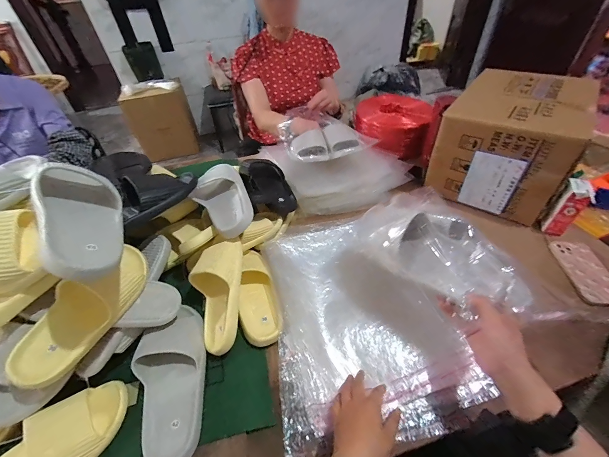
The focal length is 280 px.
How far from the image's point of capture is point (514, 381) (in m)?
0.36

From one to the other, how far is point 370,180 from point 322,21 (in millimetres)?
1833

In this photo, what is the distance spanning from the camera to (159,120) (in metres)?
1.96

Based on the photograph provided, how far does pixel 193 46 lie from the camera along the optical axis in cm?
193.8

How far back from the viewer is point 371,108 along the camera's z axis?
972 millimetres

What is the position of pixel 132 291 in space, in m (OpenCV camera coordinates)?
(-0.299, 0.109, 0.483)

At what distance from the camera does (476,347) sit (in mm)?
390

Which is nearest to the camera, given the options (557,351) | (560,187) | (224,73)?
(557,351)

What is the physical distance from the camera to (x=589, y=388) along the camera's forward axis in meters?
0.48

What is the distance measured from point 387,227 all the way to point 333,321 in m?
0.21

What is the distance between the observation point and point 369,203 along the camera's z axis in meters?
0.77

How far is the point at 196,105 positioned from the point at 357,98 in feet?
4.58

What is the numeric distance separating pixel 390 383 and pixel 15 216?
0.62 m

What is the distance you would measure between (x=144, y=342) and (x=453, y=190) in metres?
0.79

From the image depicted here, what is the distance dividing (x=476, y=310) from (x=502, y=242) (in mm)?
377

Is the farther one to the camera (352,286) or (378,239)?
(352,286)

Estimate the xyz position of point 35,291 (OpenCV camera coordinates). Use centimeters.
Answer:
(-40.6, 9.4, 41.8)

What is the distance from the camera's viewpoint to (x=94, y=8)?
1659 millimetres

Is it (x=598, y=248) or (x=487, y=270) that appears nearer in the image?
(x=487, y=270)

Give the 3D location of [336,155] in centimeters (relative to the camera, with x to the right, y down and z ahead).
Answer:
(9.4, -21.3, 81.3)

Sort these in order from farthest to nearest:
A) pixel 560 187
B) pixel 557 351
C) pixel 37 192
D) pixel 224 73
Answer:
pixel 224 73
pixel 560 187
pixel 557 351
pixel 37 192

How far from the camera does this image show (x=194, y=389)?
0.47m

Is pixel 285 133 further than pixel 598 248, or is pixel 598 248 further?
pixel 285 133
